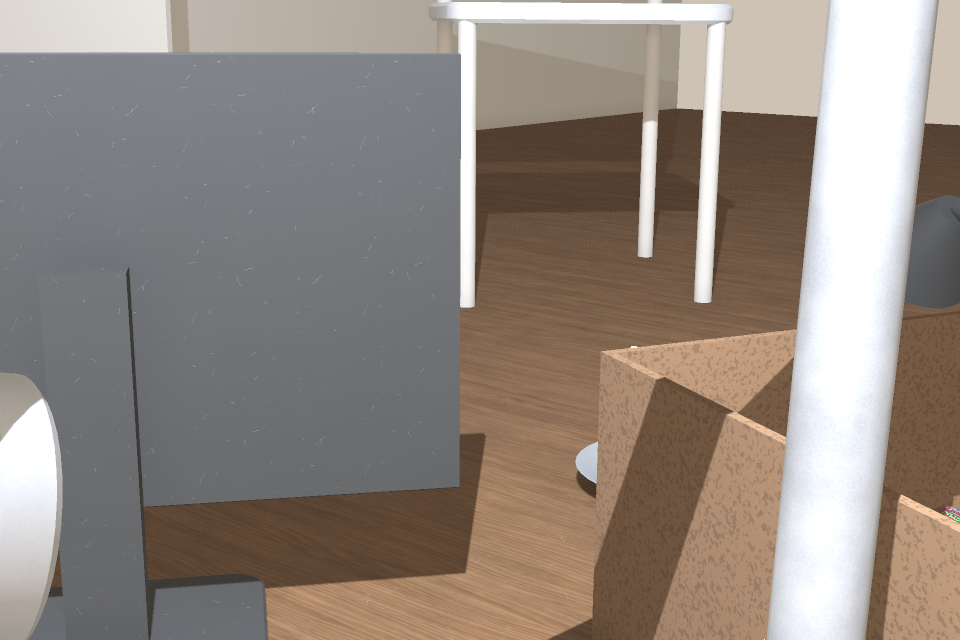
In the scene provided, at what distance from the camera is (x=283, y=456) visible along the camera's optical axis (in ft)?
2.939

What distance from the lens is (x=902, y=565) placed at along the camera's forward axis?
0.606 meters

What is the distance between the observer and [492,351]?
1.699 m

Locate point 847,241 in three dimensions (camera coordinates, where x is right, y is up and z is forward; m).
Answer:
(0.147, 0.031, 0.501)

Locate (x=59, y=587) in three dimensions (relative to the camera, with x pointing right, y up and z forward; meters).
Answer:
(-0.327, -0.208, 0.976)

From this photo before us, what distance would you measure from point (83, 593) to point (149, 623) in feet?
0.182

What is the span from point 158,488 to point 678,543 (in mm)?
364

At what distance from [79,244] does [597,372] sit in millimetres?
883

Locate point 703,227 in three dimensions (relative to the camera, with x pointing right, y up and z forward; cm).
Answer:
(35.0, 14.5, 196.5)

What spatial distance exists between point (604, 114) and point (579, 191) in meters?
2.398

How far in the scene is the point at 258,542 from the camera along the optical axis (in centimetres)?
108.6

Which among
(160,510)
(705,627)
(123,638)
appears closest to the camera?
(705,627)

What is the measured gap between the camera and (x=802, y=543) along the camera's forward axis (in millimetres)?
532

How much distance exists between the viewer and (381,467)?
2.992 feet

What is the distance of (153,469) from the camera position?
880mm

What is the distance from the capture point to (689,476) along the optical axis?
30.56 inches

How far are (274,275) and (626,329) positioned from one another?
102.3cm

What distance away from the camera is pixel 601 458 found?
34.67 inches

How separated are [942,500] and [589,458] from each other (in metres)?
0.345

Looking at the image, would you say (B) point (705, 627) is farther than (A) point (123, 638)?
No

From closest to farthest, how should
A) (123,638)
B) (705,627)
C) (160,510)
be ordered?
(705,627)
(123,638)
(160,510)

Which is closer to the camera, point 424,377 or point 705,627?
point 705,627
